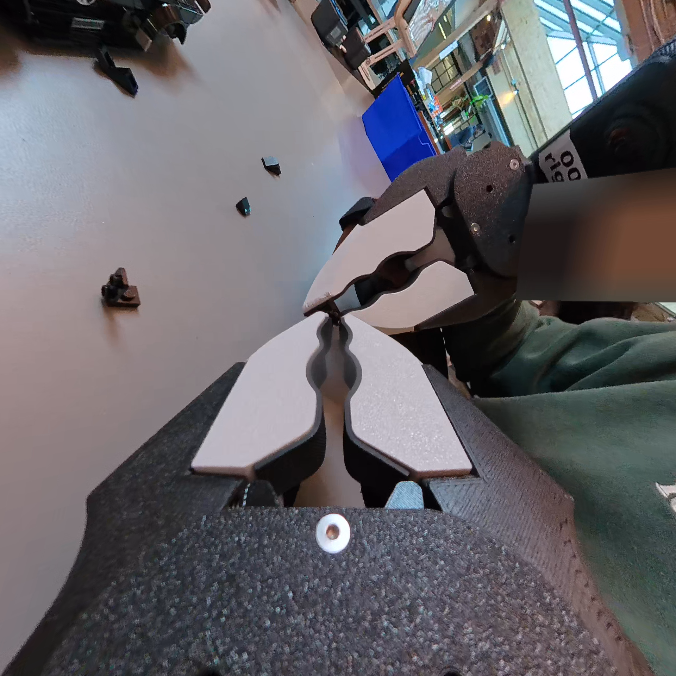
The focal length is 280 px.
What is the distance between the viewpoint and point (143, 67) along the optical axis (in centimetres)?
16.0

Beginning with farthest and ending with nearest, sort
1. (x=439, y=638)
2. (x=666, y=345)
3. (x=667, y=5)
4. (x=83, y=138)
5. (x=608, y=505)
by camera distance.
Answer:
(x=667, y=5)
(x=666, y=345)
(x=608, y=505)
(x=83, y=138)
(x=439, y=638)

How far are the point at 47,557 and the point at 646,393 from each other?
0.35m

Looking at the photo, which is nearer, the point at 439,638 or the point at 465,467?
the point at 439,638

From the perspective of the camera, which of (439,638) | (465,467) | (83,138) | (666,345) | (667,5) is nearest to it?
(439,638)

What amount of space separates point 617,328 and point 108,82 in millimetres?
452

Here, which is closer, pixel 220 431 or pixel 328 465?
pixel 220 431

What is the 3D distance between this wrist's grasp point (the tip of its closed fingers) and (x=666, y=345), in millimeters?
316

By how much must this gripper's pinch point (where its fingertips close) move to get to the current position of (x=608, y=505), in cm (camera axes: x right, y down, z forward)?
(16.4, 11.0, 2.6)

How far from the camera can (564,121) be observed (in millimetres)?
4653

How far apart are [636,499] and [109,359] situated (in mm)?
278

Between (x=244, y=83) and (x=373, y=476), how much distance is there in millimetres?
321

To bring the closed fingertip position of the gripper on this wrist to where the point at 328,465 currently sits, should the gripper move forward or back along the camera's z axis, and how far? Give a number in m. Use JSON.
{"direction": "forward", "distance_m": 0.020}

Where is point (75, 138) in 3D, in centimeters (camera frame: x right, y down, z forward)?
(-10.7, -8.2, 11.6)

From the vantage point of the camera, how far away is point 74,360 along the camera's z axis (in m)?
0.09

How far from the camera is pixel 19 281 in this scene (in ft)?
0.29

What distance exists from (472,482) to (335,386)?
13.6cm

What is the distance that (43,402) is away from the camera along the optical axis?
0.08m

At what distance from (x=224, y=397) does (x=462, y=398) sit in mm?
69

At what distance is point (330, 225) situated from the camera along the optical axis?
283mm

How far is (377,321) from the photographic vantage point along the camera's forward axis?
15.5cm

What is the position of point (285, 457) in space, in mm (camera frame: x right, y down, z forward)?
(-12, 28, 66)

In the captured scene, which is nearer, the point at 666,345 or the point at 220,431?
the point at 220,431

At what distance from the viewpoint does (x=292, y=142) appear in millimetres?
280

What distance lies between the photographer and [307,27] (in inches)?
19.73

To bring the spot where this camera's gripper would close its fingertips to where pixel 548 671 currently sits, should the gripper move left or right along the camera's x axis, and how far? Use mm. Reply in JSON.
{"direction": "right", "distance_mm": 28}

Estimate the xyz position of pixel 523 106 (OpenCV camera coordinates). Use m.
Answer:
(3.167, -3.962, 4.854)
